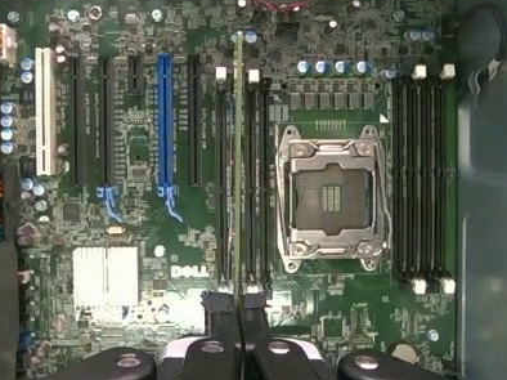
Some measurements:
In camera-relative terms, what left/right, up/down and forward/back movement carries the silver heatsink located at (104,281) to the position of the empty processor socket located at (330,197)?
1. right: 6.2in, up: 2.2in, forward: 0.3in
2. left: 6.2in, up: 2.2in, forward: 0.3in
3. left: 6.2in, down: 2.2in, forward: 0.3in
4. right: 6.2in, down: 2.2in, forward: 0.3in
1.
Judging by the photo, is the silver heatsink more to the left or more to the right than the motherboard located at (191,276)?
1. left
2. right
1.
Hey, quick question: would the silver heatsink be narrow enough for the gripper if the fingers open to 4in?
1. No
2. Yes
2.
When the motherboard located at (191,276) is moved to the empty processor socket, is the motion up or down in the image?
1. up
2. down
1.
